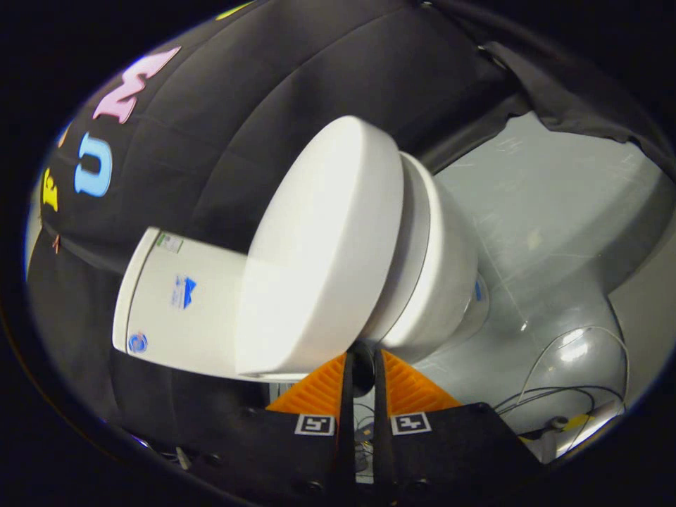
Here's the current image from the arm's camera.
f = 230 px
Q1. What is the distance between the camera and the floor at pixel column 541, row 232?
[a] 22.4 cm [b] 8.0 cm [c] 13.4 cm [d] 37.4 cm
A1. [d] 37.4 cm

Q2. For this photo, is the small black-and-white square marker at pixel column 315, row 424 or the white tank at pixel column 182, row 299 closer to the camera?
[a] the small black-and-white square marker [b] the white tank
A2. [a] the small black-and-white square marker

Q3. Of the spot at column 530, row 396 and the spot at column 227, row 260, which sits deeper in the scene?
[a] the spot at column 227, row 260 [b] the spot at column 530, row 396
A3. [a] the spot at column 227, row 260

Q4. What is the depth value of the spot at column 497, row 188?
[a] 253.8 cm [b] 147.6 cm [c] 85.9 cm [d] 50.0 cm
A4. [d] 50.0 cm

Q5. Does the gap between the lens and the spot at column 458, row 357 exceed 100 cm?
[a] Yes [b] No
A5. [b] No

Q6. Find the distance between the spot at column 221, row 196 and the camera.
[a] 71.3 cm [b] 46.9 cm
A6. [a] 71.3 cm

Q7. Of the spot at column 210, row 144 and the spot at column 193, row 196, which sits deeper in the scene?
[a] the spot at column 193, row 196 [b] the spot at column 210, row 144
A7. [a] the spot at column 193, row 196

